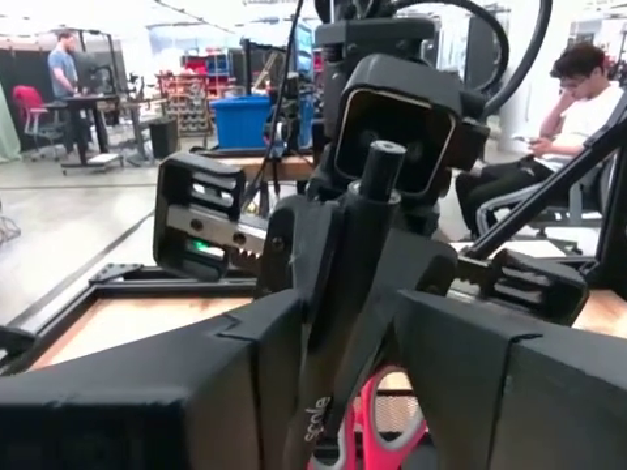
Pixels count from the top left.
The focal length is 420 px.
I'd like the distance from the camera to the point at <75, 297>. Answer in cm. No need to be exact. about 57 centimeters
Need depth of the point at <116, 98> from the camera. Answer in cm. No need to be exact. about 491 centimeters
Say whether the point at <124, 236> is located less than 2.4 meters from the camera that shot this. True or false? false
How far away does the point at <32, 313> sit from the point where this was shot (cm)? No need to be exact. about 220 centimeters
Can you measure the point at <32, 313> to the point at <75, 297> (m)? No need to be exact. about 2.02 meters
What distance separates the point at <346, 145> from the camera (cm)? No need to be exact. about 17 centimeters
